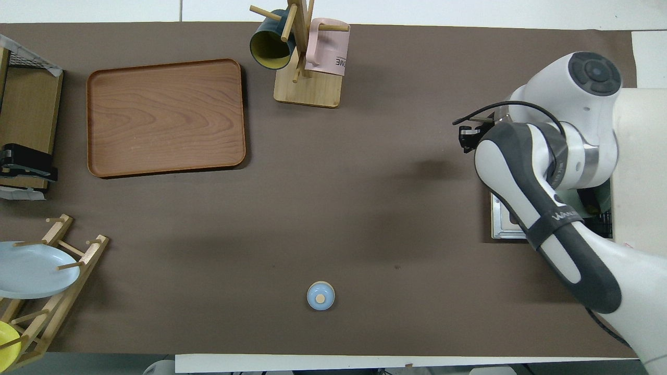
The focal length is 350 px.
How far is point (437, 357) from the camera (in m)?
0.818
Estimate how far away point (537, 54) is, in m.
0.884
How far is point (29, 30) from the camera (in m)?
0.886
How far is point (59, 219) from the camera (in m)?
0.820
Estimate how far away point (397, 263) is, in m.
0.839
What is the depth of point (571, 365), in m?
1.560
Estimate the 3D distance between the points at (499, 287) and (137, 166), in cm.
90.5
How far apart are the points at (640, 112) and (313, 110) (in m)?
0.620
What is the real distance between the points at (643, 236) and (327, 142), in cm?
65.1
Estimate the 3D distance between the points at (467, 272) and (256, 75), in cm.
69.9
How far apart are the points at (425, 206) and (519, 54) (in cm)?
44.8
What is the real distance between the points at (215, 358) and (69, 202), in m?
0.508
